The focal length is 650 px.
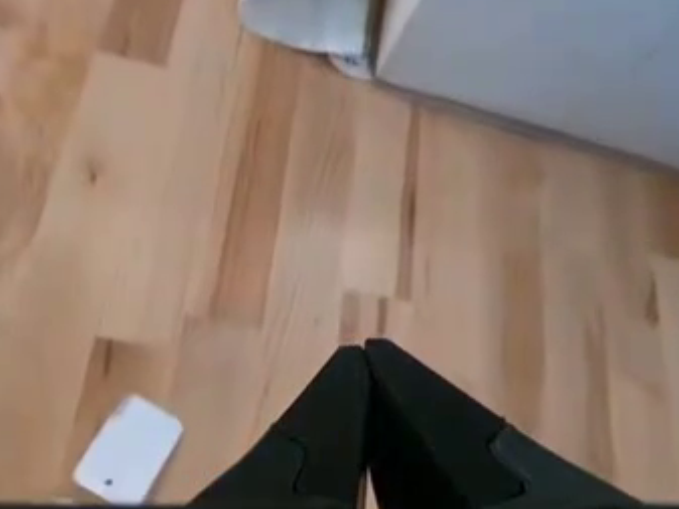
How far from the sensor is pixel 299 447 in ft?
0.215

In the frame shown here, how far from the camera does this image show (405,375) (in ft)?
0.287

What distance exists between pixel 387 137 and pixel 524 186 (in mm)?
103

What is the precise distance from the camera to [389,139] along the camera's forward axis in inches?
17.36

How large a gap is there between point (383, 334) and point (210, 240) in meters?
0.116

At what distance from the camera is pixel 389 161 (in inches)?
17.10

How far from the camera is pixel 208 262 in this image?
37.2cm

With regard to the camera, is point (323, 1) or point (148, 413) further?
point (323, 1)

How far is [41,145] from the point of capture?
369 millimetres

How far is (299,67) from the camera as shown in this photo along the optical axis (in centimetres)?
44.2

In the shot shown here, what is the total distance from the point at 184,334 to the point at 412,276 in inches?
5.64

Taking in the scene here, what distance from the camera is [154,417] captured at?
1.087 feet

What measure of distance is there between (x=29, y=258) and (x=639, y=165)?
42.6cm

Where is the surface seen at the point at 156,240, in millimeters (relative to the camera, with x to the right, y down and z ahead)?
(-105, -8, 367)

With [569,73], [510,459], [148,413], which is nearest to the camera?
[510,459]

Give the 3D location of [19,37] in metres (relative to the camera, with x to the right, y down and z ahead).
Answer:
(-0.197, -0.134, 0.390)

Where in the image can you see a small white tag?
(127, 449)
